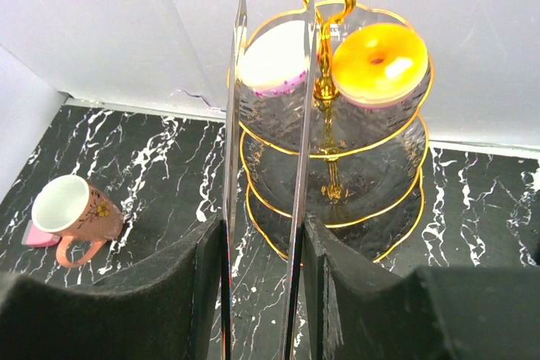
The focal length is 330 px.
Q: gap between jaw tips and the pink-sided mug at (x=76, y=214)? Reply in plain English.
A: Distance from the claw tips to the pink-sided mug at (x=76, y=214) is estimated at 37.2 centimetres.
